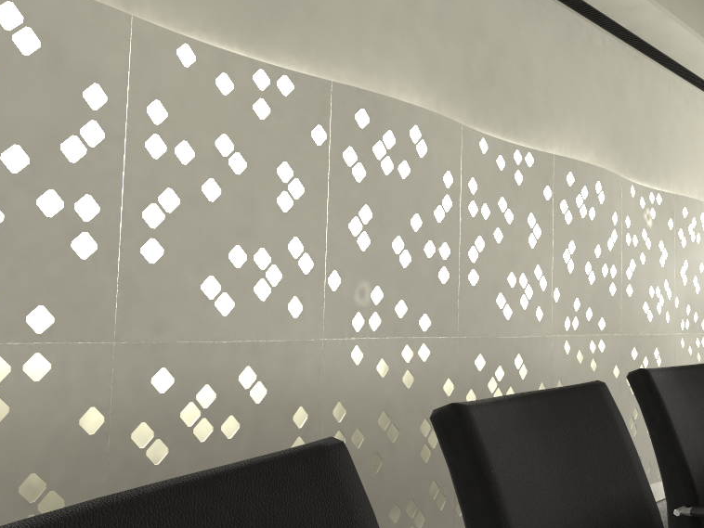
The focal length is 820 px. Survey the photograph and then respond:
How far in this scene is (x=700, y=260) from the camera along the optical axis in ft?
13.5

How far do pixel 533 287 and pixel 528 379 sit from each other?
0.31 m

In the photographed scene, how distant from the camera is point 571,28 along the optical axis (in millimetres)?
3229

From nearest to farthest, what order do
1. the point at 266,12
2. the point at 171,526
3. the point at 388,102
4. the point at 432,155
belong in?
the point at 171,526 < the point at 266,12 < the point at 388,102 < the point at 432,155

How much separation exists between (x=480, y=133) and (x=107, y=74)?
138 cm

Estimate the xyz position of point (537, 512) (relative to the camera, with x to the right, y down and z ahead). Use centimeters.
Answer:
(19, 25, 85)

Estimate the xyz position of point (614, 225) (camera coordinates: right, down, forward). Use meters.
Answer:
(1.06, -0.15, 3.35)

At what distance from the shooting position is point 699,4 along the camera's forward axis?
14.3 ft

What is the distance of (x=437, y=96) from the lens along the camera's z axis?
8.30 feet

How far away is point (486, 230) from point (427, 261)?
0.33 meters

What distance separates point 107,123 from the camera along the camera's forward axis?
1.58 m

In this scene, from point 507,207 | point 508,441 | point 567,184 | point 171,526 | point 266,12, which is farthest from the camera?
point 567,184

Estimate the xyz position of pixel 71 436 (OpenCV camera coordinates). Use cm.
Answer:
(-52, 32, 153)

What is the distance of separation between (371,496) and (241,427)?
0.52m

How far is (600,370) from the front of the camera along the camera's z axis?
3261 millimetres

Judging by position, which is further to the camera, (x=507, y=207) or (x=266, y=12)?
(x=507, y=207)

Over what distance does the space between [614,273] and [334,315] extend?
182 centimetres

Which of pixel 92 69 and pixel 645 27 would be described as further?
pixel 645 27

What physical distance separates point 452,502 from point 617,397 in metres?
1.19

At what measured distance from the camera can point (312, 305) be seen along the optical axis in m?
2.01

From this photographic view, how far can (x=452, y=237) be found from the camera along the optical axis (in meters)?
2.48

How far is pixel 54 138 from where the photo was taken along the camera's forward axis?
149 cm

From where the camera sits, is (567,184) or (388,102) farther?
(567,184)
